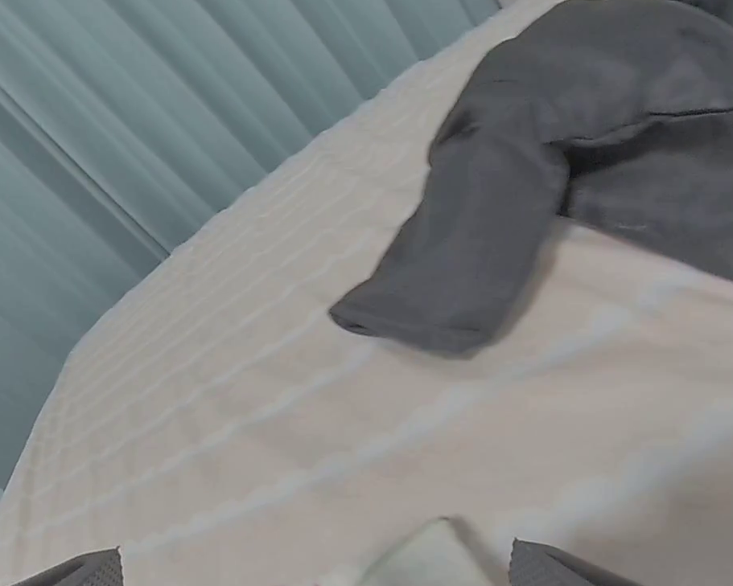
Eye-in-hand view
> Can you tell me which is farther away, the point at (x=345, y=354) or the point at (x=142, y=239)?
The point at (x=142, y=239)
> Where along the depth axis is the point at (x=256, y=2), counting from the camera?
About 0.990 m
> Which is the far one, the point at (x=54, y=346) or the point at (x=356, y=272)?
The point at (x=54, y=346)
> What is the depth value of the point at (x=678, y=469)?
About 0.130 m
> Work out how far the point at (x=467, y=466) is from the camera's viewpoint.
About 0.181 m
